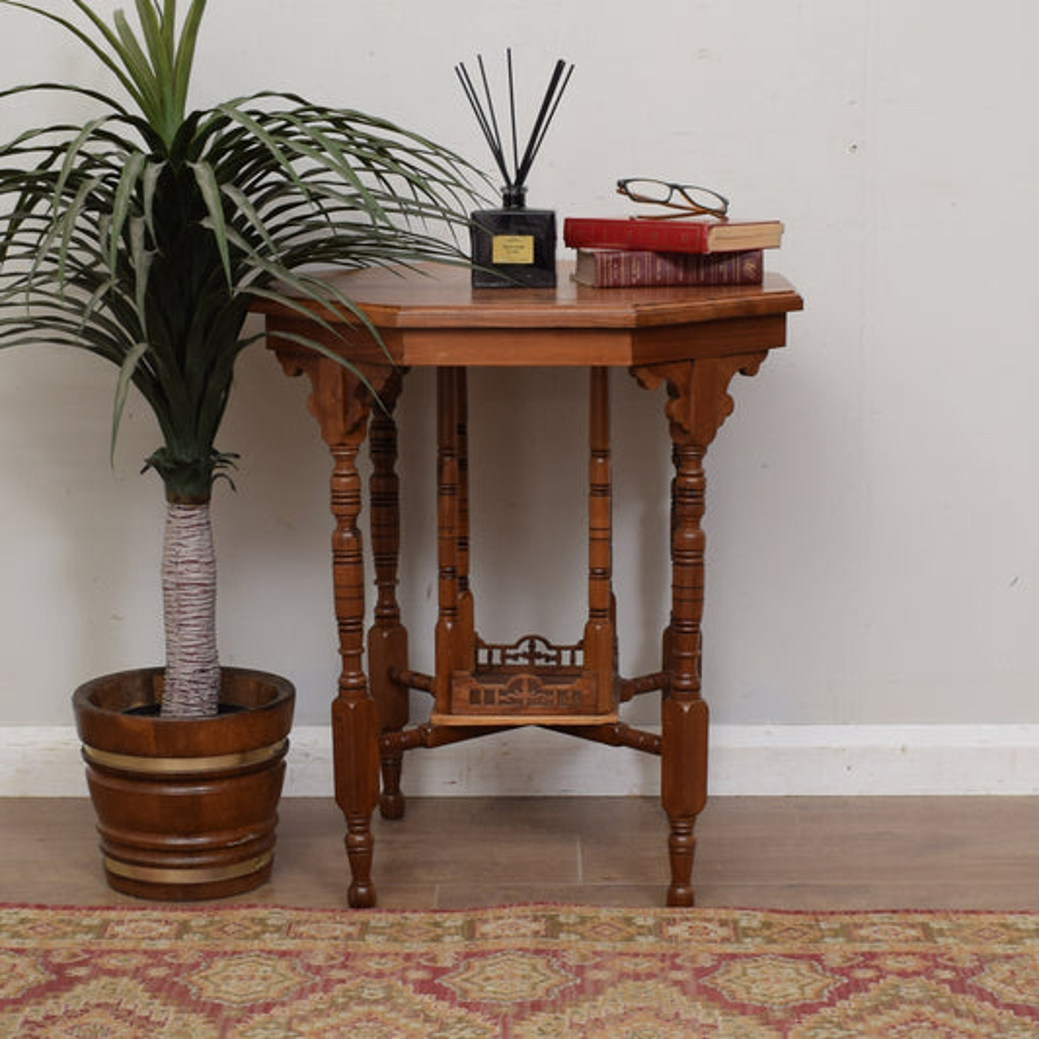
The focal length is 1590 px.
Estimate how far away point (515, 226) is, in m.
2.471
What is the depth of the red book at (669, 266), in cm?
246.3
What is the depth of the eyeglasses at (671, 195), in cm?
286.5
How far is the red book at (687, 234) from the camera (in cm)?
244.1
